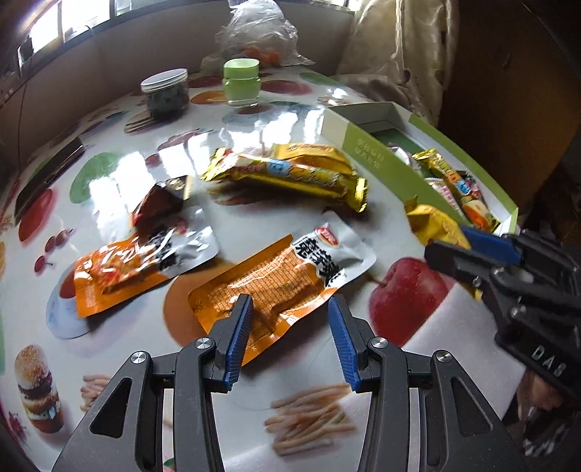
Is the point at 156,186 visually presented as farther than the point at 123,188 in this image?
No

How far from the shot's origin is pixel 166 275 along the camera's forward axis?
13.1cm

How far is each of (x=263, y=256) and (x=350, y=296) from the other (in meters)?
0.064

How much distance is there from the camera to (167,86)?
0.212 m

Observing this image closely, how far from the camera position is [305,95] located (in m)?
0.308

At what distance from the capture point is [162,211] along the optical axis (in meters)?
0.149

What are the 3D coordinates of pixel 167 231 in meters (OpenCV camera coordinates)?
(-0.088, -0.009, 0.145)

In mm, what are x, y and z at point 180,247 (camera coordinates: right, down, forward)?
(-73, 2, 138)

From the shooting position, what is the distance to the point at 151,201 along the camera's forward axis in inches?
5.52

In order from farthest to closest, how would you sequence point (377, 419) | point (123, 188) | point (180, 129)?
point (180, 129) > point (123, 188) > point (377, 419)

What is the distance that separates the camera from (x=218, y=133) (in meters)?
0.225

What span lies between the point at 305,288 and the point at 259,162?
0.101 m

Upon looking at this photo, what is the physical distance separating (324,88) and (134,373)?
45.6 cm

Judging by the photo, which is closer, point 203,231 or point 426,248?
point 426,248

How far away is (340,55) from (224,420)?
894mm

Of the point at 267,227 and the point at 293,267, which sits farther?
the point at 267,227

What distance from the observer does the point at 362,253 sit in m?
0.155

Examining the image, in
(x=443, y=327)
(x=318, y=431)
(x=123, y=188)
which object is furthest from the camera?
(x=123, y=188)

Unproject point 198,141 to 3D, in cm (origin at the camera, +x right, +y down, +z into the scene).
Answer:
(-10.0, -11.4, 21.4)

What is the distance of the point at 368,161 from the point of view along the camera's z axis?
0.673 feet

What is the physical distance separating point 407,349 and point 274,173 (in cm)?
15.9

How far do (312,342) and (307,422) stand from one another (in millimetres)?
51

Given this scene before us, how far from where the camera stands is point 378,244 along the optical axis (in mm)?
166
